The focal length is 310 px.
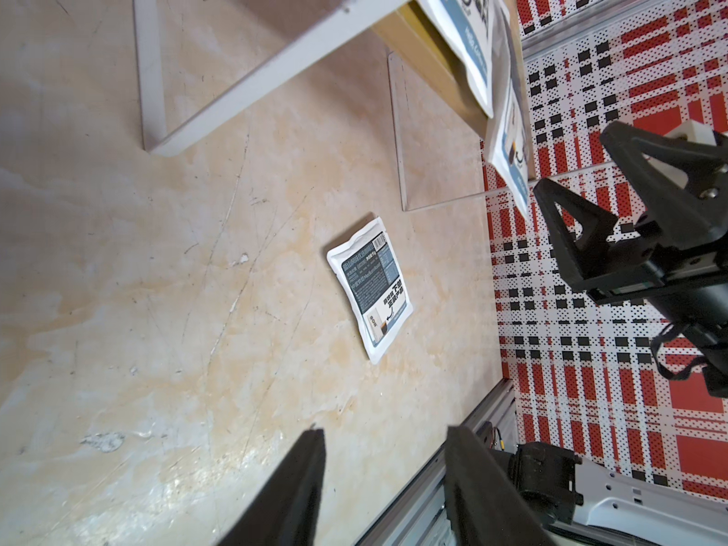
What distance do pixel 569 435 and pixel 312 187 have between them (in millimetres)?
759

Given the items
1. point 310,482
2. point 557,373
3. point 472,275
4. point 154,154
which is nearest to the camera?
point 310,482

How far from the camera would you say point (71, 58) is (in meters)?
0.165

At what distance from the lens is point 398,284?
36.1cm

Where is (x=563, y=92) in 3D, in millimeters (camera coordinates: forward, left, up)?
(657, -451, 381)

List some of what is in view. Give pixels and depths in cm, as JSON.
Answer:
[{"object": "floor", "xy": [132, 283], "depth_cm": 17.6}]

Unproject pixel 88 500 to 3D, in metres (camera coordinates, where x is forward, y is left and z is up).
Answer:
(0.155, 0.129, -0.100)

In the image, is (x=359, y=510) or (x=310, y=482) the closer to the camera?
(x=310, y=482)

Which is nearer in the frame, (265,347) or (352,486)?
(265,347)

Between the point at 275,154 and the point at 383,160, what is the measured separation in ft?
0.540

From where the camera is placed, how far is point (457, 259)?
1.764 ft

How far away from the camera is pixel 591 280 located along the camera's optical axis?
0.233 m

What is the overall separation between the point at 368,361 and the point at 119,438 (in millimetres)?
206

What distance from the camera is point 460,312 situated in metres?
0.530

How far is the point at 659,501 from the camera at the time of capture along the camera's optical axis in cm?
34.5

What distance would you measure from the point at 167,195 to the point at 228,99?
3.57 inches

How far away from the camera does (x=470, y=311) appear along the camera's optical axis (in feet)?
1.849

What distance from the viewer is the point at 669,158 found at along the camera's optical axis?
16.8 cm
